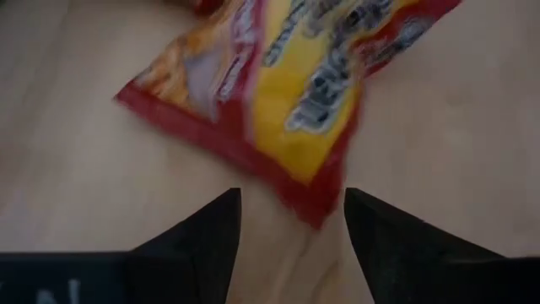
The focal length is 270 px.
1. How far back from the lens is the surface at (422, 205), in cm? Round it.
Around 14 cm
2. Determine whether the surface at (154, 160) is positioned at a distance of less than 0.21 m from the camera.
Yes
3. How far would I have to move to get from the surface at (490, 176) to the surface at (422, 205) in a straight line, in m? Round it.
Around 0.04 m
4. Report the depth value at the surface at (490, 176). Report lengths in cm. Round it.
Around 14 cm
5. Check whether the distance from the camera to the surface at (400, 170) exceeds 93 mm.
Yes
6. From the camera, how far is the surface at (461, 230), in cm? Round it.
Around 13 cm
